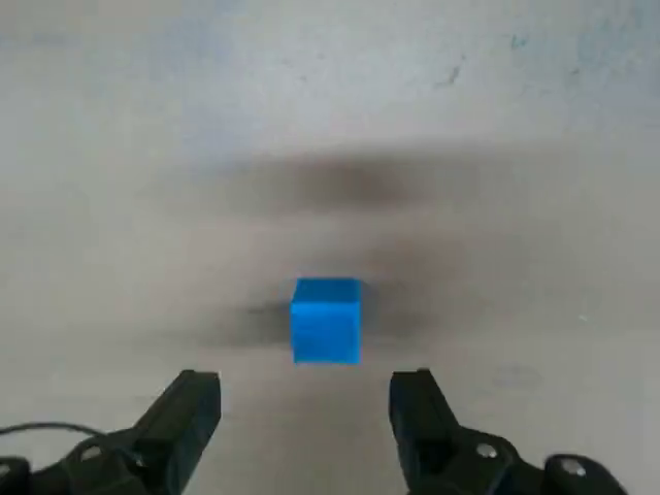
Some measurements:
Estimate the distance between the camera and the point at <329, 131>. Tell me briefly.
Answer: Maybe 0.204 m.
Estimate the distance between the camera and the blue block at <326, 321>. Tell me briefly.
Answer: Maybe 0.201 m.
Estimate the distance between the camera and the point at <330, 84>. Tell me briefly.
Answer: Maybe 0.198 m.
Estimate the distance between the camera and the point at <263, 294>. Tell me briefly.
Answer: Maybe 0.232 m.
Estimate the distance between the camera and the point at <268, 368>. Tell me briefly.
Answer: Maybe 0.247 m.
